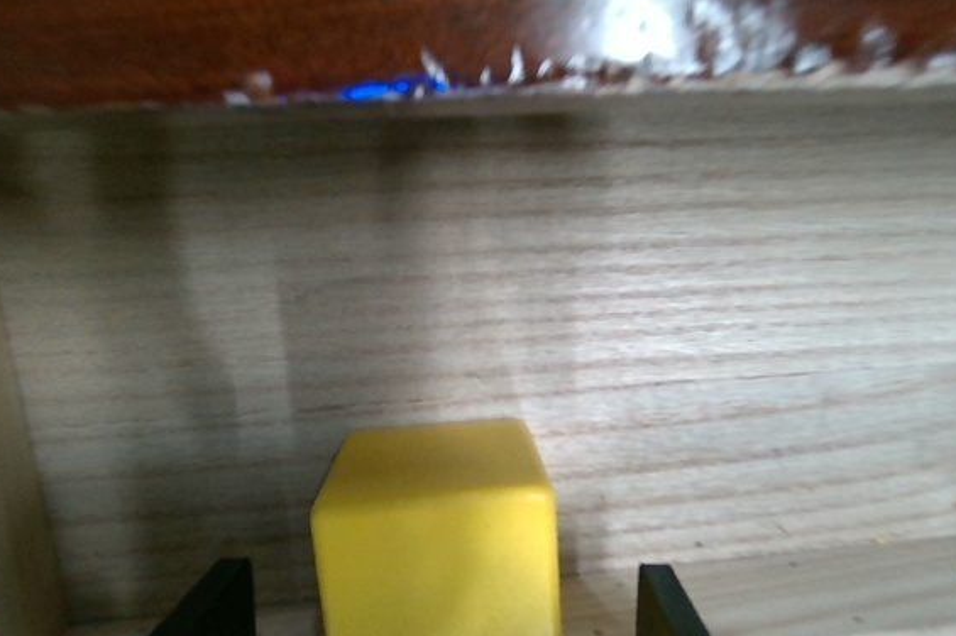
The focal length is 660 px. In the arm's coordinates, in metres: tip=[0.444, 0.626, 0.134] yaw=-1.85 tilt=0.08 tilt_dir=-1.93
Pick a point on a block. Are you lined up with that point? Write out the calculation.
Block: at (439, 569)
Where the gripper would land: (451, 579)
Error right in the image ≈ -0.002 m
Error up in the image ≈ 0.016 m
Image right, in the arm's axes = (cos(yaw), sin(yaw)) = (cos(-1.85), sin(-1.85)) = (-0.276, -0.961)
Image up, in the arm's axes = (-sin(yaw), cos(yaw)) = (0.961, -0.276)
Move = error right × image right + error up × image up = -0.002 × (-0.276, -0.961) + 0.016 × (0.961, -0.276) = (0.016, -0.002) m
Target = tip + move = (0.444, 0.626) + (0.016, -0.002) = (0.460, 0.624) m
Distance to move = √(0.016² + (-0.002)²) = 0.016 m
Lined up (within 0.02 m)? 0.016 < 0.02, so yes
